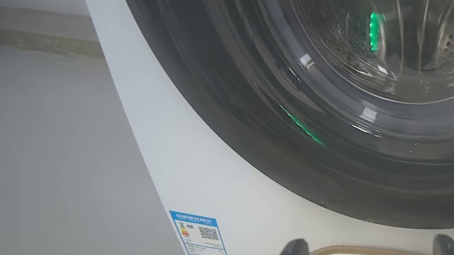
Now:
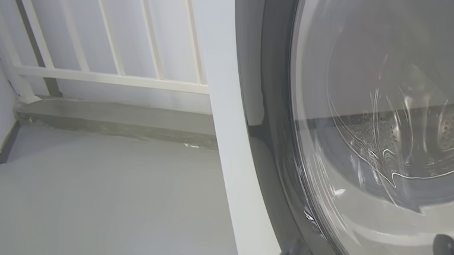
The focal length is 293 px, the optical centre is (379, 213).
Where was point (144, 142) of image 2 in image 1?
[72, 59]
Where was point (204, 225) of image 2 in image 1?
[140, 163]
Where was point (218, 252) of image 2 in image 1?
[155, 198]
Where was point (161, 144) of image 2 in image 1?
[94, 62]
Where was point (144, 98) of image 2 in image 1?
[69, 3]
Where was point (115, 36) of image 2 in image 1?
out of view
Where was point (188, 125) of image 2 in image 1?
hidden
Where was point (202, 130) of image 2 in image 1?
hidden
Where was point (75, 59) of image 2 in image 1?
out of view
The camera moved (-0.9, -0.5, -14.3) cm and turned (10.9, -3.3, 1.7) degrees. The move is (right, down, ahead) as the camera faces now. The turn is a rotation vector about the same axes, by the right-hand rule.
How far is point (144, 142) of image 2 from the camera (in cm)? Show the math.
Same point in image 1: (72, 59)
Lens distortion: too large to triangulate
Depth ≈ 128.5 cm
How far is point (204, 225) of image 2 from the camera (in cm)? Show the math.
Same point in image 1: (140, 163)
Lens distortion: too large to triangulate
Depth ≈ 85.6 cm
